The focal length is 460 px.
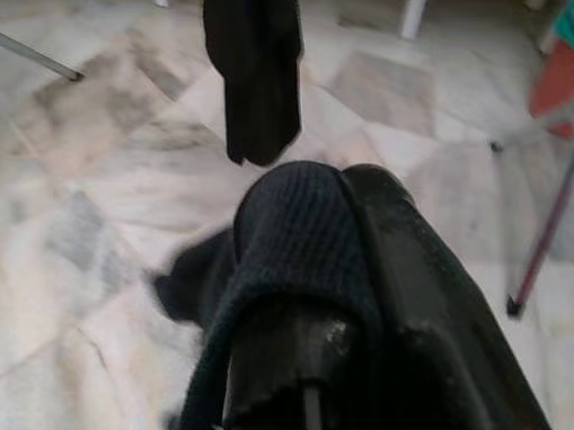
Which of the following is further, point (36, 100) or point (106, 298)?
point (36, 100)

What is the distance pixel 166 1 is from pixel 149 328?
0.996 meters

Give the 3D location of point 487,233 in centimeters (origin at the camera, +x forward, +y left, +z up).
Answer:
(93.1, -40.2, -3.7)

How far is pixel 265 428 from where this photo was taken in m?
0.079

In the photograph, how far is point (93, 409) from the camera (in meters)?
0.721

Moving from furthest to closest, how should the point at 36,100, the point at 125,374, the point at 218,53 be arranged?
the point at 36,100 > the point at 125,374 > the point at 218,53

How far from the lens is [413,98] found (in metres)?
1.150

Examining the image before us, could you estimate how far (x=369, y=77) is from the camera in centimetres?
119.3

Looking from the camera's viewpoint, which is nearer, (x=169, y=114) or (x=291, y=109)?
(x=291, y=109)

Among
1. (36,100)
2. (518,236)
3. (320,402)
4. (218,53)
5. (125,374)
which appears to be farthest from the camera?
(36,100)

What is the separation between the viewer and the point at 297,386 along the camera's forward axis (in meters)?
0.082

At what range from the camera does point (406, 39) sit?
4.221 feet

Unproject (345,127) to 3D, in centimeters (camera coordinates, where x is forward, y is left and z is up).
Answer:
(108.6, -13.8, 20.8)

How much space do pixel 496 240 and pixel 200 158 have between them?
2.113ft

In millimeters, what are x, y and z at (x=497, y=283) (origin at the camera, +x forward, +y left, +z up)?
(873, -395, -128)

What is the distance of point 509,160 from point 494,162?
0.115 feet

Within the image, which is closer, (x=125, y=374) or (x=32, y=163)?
(x=125, y=374)

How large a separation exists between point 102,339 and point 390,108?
82.6cm

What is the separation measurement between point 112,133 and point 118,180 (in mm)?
147

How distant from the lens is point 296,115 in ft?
2.733

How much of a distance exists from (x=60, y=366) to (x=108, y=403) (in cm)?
11.0

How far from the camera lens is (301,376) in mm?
83

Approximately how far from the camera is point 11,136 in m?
1.032
